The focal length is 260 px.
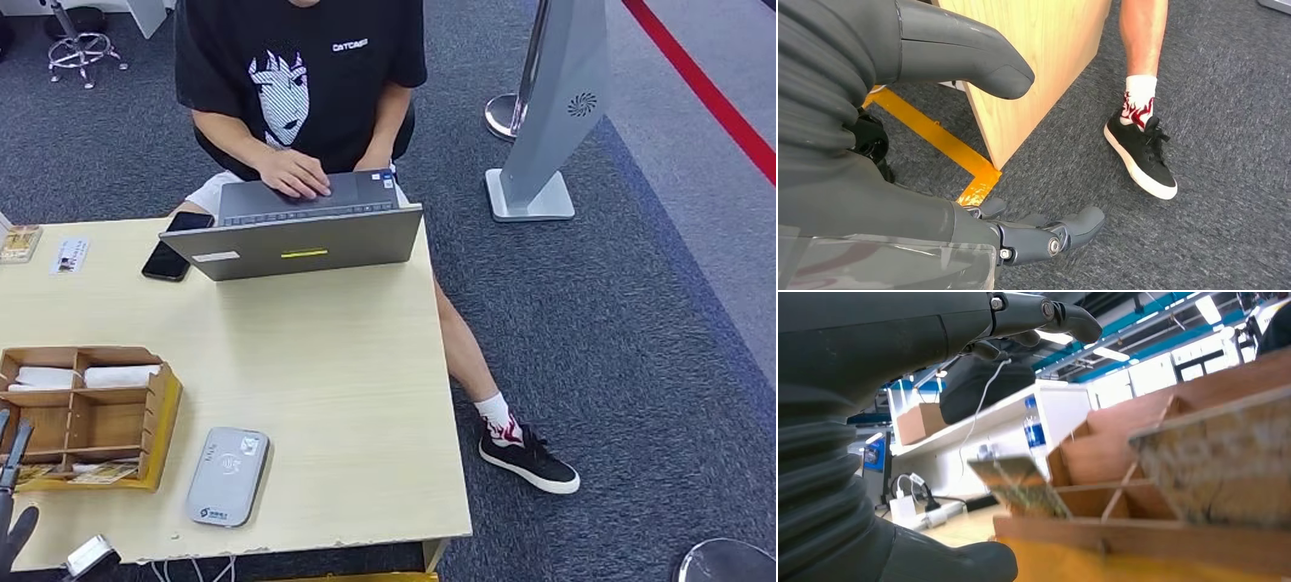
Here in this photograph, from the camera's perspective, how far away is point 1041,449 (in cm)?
51.6
